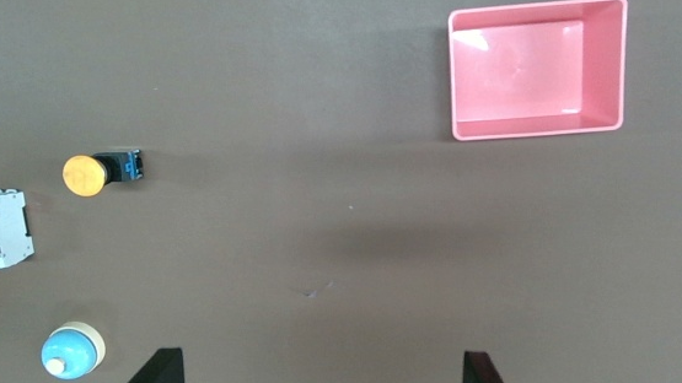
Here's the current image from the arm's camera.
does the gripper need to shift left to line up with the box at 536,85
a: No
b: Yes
a
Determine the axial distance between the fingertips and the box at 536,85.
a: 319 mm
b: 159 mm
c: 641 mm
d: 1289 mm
a
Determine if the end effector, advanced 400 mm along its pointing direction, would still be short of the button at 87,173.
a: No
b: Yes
a
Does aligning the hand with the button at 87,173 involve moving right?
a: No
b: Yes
a
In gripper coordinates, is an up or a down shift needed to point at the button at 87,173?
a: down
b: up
b
